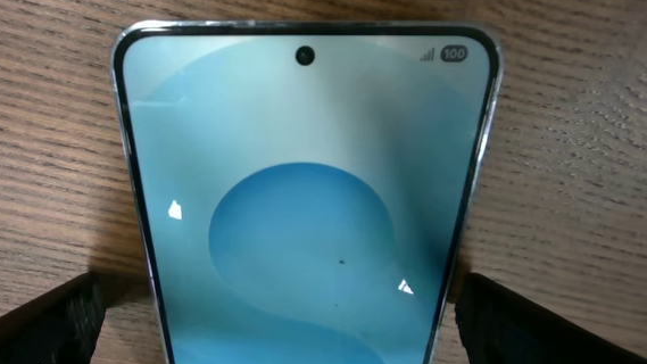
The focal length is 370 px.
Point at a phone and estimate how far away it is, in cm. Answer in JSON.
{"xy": [307, 126], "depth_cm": 7.3}
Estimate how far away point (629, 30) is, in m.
0.07
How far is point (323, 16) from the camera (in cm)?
7.1
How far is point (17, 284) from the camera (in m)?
0.10
